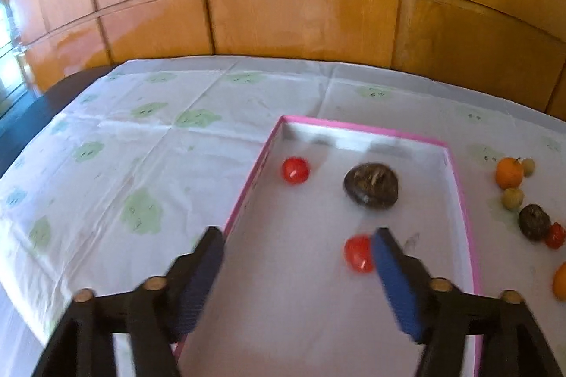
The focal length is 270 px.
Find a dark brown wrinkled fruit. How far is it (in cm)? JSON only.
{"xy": [371, 184], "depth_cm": 21.7}
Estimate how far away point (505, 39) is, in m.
0.338
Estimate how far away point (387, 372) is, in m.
0.127
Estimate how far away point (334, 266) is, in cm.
18.9
